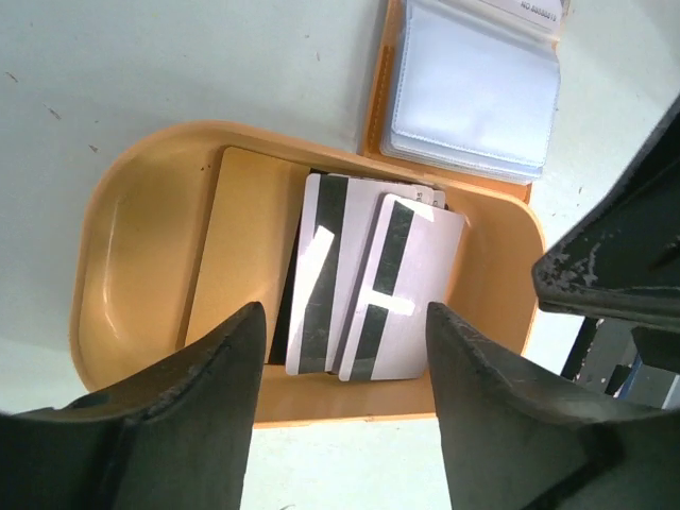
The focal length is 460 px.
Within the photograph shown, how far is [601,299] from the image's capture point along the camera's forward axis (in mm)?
101

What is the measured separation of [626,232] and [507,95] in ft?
0.449

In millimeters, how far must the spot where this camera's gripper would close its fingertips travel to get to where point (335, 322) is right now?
56

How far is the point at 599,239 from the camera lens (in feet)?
0.351

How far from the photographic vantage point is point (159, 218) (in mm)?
174

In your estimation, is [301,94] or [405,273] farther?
[405,273]

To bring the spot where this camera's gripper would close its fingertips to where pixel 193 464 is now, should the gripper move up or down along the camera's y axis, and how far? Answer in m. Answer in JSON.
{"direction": "down", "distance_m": 0.018}

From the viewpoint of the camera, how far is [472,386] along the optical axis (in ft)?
0.298

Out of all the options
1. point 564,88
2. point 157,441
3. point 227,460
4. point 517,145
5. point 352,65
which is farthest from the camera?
point 564,88

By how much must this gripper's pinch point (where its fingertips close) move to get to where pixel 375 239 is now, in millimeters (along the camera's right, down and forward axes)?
(14, -25, 50)

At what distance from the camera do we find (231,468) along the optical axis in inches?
4.08

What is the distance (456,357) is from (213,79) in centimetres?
13.5

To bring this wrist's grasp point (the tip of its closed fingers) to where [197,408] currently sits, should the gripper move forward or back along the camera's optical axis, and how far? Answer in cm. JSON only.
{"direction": "back", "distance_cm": 6.8}

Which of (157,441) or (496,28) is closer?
(157,441)

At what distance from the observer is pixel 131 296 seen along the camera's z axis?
17.6 cm

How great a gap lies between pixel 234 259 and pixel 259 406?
5.8 cm

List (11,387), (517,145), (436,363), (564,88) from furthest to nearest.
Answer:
(564,88)
(517,145)
(11,387)
(436,363)

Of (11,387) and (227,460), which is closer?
(227,460)

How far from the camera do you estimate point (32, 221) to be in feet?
0.516

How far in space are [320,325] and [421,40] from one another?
130mm

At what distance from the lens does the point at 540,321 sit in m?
0.283

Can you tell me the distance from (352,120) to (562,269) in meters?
0.118

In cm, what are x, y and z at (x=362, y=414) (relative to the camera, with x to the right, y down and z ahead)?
(0.9, 6.6, 18.7)

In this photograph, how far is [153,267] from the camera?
177mm

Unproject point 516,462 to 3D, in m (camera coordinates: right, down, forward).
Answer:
(0.026, 0.031, 0.067)

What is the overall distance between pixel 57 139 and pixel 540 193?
235mm

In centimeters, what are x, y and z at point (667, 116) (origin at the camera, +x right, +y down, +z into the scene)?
(6.9, -2.9, 9.4)
